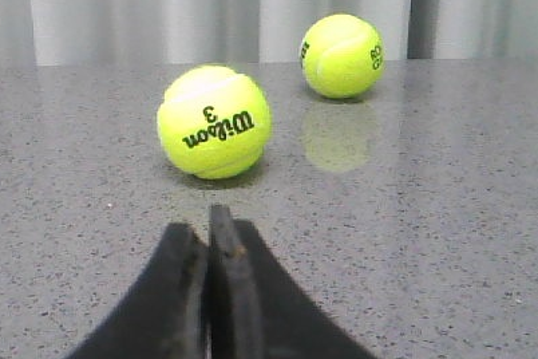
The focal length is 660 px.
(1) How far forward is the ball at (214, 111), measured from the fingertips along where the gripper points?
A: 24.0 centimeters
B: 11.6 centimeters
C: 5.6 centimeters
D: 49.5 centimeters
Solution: A: 24.0 centimeters
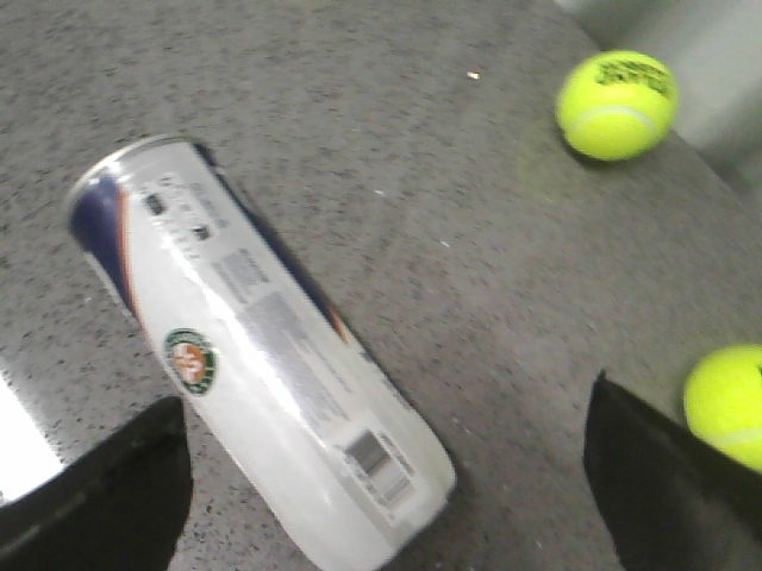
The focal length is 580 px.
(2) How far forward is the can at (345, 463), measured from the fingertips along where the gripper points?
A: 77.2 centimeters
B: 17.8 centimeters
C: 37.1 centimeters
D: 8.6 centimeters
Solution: D: 8.6 centimeters
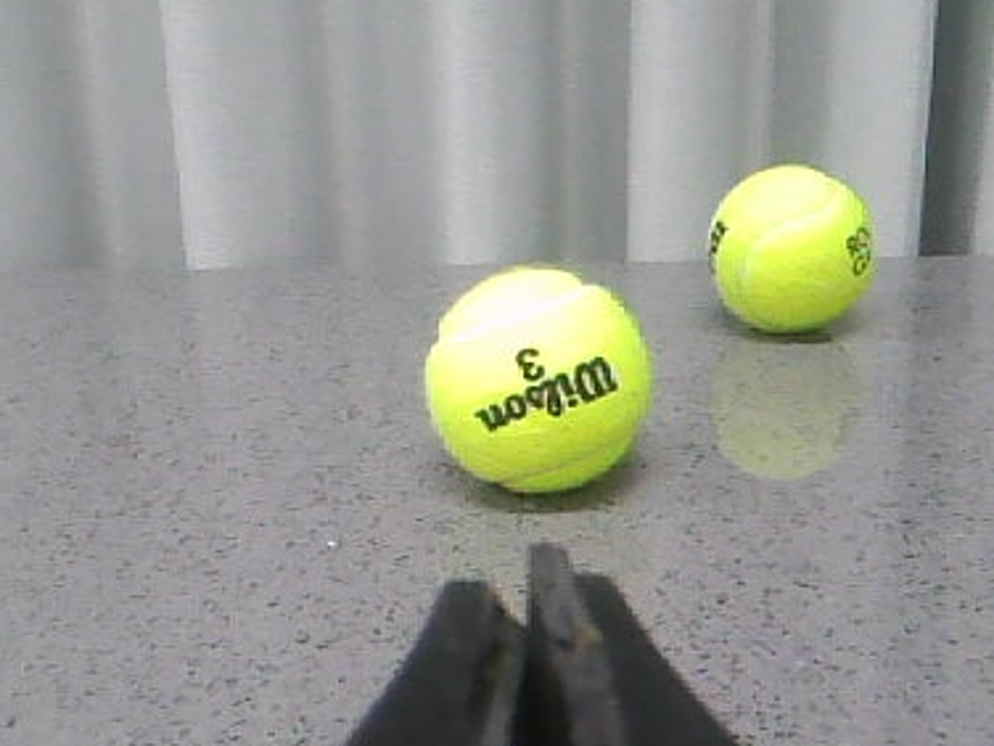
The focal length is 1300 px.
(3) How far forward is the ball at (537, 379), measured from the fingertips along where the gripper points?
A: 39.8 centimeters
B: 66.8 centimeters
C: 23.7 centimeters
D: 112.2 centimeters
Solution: C: 23.7 centimeters
